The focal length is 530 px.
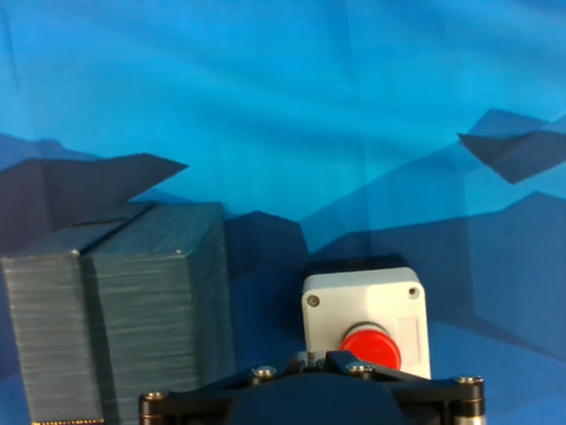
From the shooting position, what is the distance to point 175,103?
0.36 meters

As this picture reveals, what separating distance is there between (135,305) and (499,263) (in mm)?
248

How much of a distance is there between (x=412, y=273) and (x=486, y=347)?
0.349ft

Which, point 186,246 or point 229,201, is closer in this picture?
point 186,246

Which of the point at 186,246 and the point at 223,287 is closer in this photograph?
the point at 186,246

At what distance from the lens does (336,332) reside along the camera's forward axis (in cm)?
30.3

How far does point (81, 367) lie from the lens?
0.23 meters

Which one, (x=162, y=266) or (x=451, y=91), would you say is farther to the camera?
(x=451, y=91)

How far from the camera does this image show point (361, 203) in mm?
358

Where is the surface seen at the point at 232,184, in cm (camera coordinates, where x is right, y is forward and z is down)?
(-3.4, 36.2, -1.9)

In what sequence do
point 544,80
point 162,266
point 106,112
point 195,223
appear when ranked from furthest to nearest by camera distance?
point 106,112
point 544,80
point 195,223
point 162,266

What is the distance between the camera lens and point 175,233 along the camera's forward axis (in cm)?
26.5

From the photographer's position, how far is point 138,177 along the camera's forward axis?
36.6cm

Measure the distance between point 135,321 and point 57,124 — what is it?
0.19m

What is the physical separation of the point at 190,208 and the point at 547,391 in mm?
283

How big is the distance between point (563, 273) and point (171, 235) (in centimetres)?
26.6

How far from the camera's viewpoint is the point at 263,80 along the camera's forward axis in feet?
1.14

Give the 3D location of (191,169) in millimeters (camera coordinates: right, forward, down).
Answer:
(-61, 363, -29)

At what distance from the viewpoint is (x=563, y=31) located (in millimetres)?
329

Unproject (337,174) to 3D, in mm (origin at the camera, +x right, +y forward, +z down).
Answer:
(37, 356, -26)

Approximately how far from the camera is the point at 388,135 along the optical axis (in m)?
0.35

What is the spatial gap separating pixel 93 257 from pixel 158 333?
1.62 inches

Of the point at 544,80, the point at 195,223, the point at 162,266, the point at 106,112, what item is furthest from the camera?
the point at 106,112
